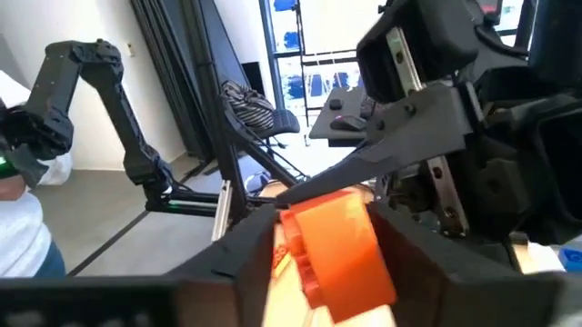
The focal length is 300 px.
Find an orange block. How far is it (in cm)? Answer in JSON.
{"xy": [330, 236], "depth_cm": 8.8}
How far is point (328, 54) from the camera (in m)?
3.180
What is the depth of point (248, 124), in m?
1.871
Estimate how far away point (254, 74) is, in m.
3.651
